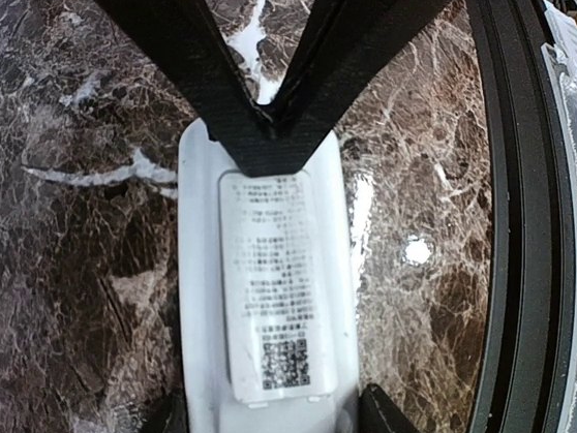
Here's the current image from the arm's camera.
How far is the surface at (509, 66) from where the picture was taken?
15.8 centimetres.
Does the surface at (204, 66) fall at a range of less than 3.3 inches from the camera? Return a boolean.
True
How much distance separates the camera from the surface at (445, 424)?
10.5 centimetres, roughly.
